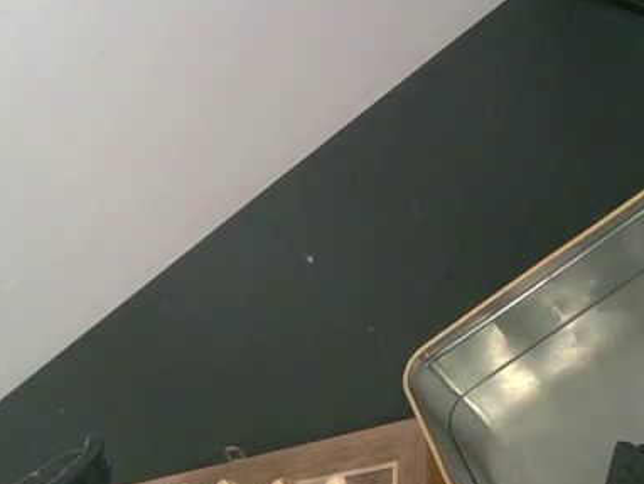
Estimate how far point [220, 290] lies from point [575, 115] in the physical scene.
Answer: 0.331m.
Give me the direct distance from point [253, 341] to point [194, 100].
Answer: 0.247m.
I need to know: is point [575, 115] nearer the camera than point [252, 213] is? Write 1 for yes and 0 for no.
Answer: 1
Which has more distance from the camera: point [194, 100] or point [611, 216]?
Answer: Point [194, 100].
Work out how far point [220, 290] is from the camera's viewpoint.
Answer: 0.597m.
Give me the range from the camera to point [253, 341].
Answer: 0.521m.
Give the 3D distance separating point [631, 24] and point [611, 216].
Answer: 0.257m.
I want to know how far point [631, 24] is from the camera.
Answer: 0.501m.
